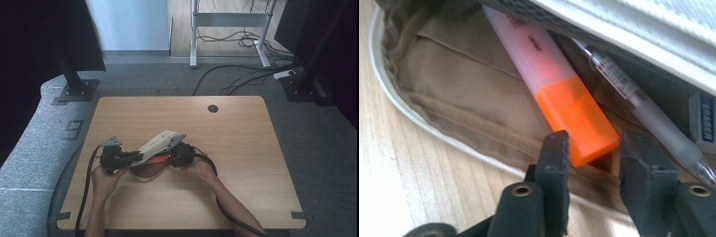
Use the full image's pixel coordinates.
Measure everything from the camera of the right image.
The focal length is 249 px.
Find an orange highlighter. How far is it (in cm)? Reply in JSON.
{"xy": [571, 109], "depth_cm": 10.6}
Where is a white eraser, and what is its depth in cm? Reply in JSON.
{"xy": [710, 122], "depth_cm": 12.6}
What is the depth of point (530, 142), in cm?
12.8
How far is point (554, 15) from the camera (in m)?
0.094
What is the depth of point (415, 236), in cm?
5.4
